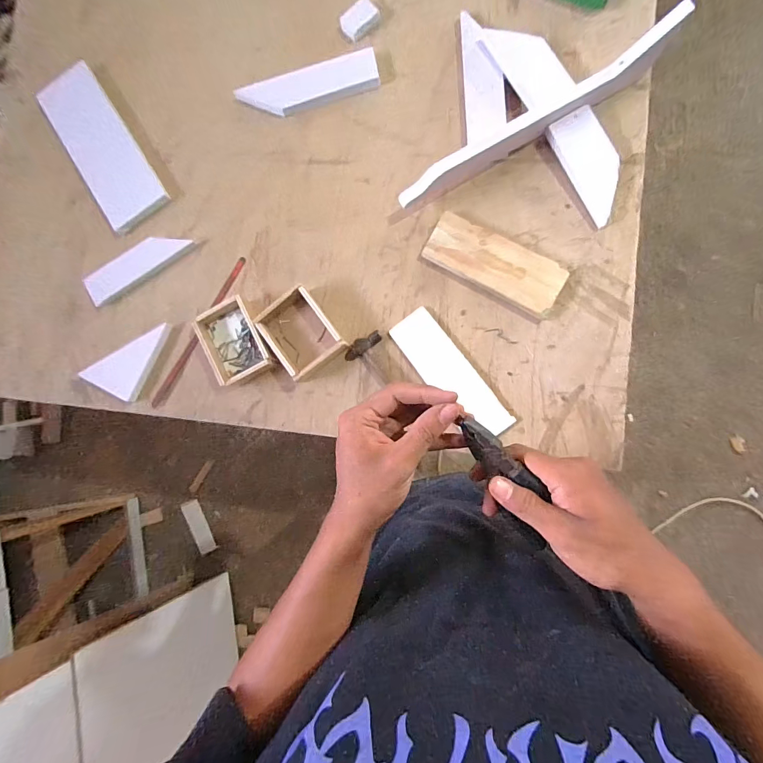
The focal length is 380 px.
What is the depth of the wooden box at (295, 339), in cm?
64.4
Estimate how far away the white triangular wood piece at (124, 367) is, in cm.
69.5
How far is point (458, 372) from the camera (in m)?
0.61
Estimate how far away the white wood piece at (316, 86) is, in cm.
67.2
